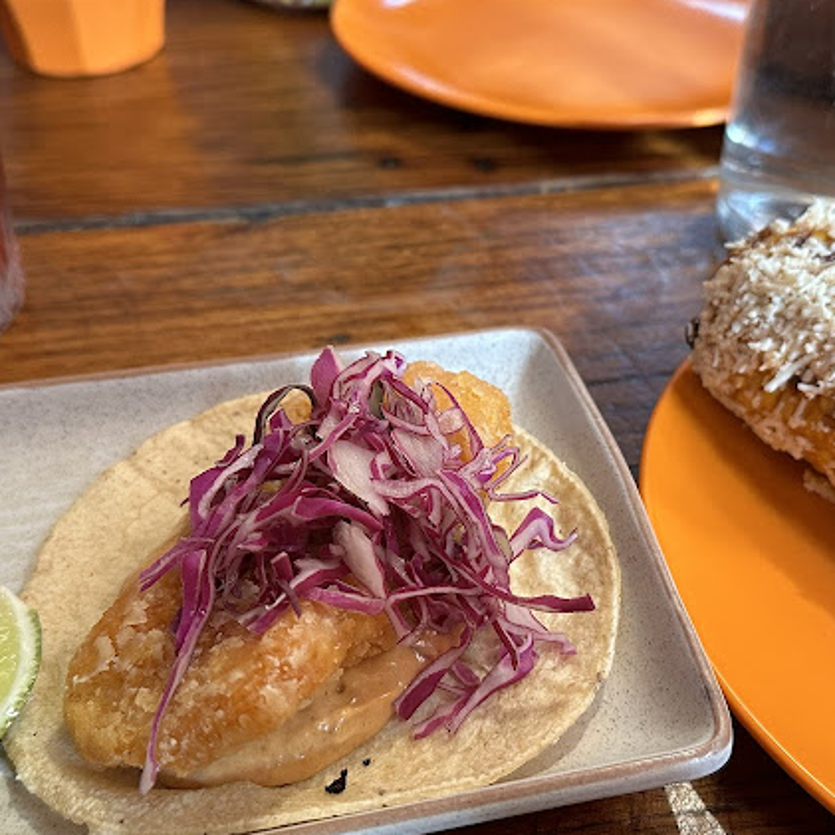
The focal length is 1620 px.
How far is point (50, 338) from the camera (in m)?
0.52
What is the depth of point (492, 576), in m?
0.40
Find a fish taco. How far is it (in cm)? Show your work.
Pixel: (316, 611)
Edges: (6, 742), (596, 510)
Size in the image = √((596 - 6)² + (742 - 510)²) = 634 px
True size ≈ 15.2 cm
Distance = focal length × true size / size in the image = 1620 × 15.2 / 634 = 38.8 cm
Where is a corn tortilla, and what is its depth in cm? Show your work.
Pixel: (393, 754)
Edges: (42, 665), (607, 659)
Size in the image = √((607 - 42)² + (665 - 659)²) = 565 px
True size ≈ 13.5 cm
Distance = focal length × true size / size in the image = 1620 × 13.5 / 565 = 38.7 cm
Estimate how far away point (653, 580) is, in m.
0.40
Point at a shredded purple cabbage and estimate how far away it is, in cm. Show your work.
Pixel: (367, 536)
Edges: (189, 492), (590, 599)
Size in the image = √((590 - 189)² + (599 - 492)²) = 415 px
True size ≈ 10.1 cm
Distance = focal length × true size / size in the image = 1620 × 10.1 / 415 = 39.4 cm
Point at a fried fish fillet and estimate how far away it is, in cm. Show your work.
Pixel: (250, 665)
Edges: (96, 764), (508, 431)
Size in the image = √((508 - 96)² + (764 - 431)²) = 530 px
True size ≈ 12.1 cm
Distance = focal length × true size / size in the image = 1620 × 12.1 / 530 = 37.0 cm
